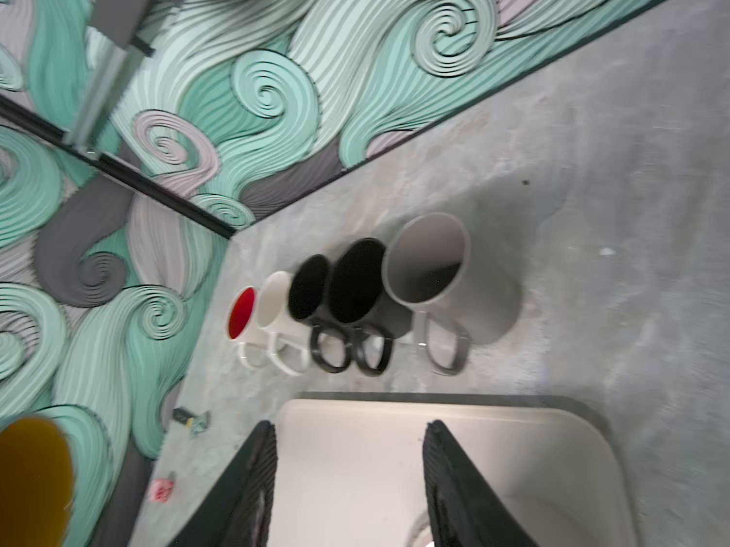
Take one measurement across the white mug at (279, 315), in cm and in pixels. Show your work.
Physical size ~ 14.3 cm
Endpoints: (266, 278), (300, 374)
Size in pixels = sqrt((300 - 266)**2 + (374 - 278)**2) = 102 px
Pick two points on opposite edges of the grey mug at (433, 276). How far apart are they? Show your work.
Physical size ~ 12.7 cm
Endpoints: (397, 234), (489, 342)
Size in pixels = sqrt((489 - 397)**2 + (342 - 234)**2) = 142 px
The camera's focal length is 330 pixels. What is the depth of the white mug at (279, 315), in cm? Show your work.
Distance = focal length * physical size / size in pixels = 330 * 14.3 / 102 = 46.3 cm
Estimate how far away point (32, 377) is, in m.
0.612
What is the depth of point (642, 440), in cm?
22.1
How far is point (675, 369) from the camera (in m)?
0.225
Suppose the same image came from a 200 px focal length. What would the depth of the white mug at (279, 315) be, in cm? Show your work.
Distance = focal length * physical size / size in pixels = 200 * 14.3 / 102 = 28.0 cm
